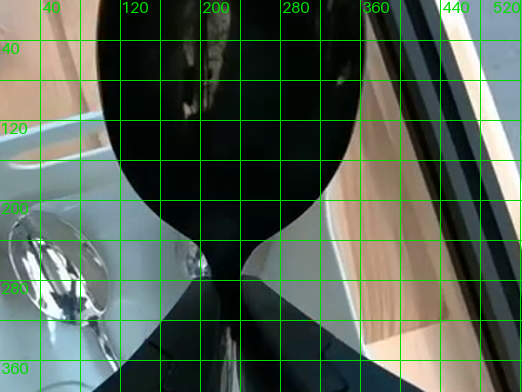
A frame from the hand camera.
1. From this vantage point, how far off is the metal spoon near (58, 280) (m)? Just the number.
0.187
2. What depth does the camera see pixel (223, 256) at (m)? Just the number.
0.098
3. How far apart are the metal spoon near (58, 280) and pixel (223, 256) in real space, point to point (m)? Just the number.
0.118
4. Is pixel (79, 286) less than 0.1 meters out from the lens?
No
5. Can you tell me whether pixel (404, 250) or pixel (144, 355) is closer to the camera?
pixel (144, 355)
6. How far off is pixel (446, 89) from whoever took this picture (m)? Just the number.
0.224
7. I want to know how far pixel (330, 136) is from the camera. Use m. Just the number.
0.091
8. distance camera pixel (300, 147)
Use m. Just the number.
0.090
